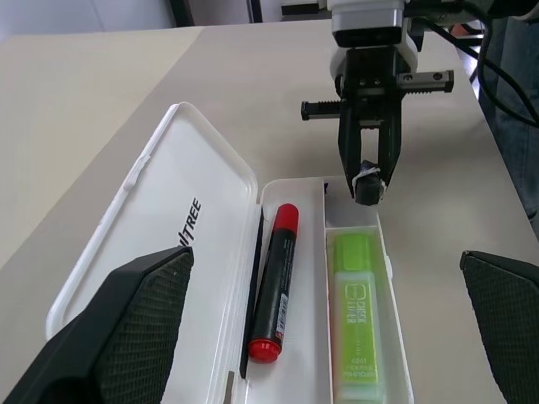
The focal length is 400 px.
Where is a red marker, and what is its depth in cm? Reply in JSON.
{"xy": [265, 346], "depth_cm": 20.7}
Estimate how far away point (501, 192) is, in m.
0.30
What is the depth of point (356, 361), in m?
0.20
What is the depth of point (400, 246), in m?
0.28
